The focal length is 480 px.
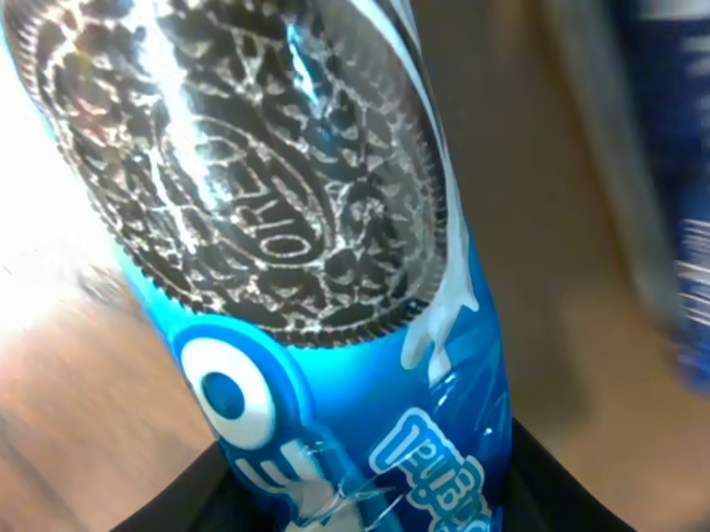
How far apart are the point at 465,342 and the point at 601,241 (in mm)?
83

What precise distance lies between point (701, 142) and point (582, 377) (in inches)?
3.13

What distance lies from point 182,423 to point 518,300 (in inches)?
3.89

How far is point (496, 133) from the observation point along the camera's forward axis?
0.112 m

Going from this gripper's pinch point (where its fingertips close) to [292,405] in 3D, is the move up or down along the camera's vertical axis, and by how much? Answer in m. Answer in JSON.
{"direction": "up", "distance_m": 0.016}

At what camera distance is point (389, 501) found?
0.064 metres

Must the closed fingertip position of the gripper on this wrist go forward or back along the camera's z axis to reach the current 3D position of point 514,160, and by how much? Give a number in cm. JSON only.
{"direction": "forward", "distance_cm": 2.0}

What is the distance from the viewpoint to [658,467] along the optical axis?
167mm

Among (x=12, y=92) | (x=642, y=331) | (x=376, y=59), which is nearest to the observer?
(x=376, y=59)

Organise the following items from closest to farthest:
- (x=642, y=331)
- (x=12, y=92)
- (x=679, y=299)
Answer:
(x=12, y=92) → (x=679, y=299) → (x=642, y=331)

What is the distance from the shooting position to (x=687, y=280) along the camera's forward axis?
114mm

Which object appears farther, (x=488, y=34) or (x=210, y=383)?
(x=488, y=34)

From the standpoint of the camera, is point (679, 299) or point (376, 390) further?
point (679, 299)

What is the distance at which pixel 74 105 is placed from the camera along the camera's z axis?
0.174 feet

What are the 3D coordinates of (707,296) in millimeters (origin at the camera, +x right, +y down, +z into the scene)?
(87, 8, 115)

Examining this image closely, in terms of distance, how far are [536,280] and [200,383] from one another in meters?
0.097

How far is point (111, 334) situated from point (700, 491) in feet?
0.692

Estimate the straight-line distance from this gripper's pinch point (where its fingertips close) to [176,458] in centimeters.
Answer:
7.3

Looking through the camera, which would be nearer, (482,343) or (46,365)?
(482,343)

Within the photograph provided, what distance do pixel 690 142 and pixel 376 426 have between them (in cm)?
8.6

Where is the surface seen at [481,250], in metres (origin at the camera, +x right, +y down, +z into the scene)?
(0.033, -0.004, 0.124)

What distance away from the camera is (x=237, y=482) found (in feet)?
0.232

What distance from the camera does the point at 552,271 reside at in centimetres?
12.9

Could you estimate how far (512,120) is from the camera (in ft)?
0.366

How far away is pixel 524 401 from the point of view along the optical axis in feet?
0.480

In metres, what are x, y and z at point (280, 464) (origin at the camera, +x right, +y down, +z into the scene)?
(-0.010, 0.026, 0.064)

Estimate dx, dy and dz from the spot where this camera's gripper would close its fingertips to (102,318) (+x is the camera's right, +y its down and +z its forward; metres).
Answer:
(-0.064, -0.021, 0.024)
